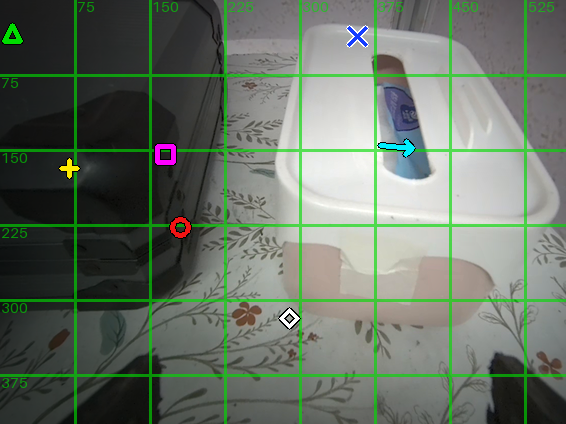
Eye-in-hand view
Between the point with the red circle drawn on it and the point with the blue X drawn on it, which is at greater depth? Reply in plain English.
In terms of distance to the camera, between the point with the red circle drawn on it and the point with the blue X drawn on it the larger belongs to the point with the blue X drawn on it.
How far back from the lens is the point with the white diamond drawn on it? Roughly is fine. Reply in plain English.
In this image, the depth of the point with the white diamond drawn on it is roughly 197 millimetres.
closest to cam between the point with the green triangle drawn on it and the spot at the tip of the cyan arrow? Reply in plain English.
Between the point with the green triangle drawn on it and the spot at the tip of the cyan arrow, the lens is nearest to the spot at the tip of the cyan arrow.
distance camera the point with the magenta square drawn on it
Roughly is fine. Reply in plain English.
From where the picture was taken, the point with the magenta square drawn on it is about 160 millimetres away.
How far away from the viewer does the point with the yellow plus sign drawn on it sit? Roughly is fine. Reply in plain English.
The point with the yellow plus sign drawn on it sits 139 millimetres from the camera.
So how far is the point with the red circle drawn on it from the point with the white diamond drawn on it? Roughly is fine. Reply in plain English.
Taking depth into account, the point with the red circle drawn on it and the point with the white diamond drawn on it are 75 millimetres apart.
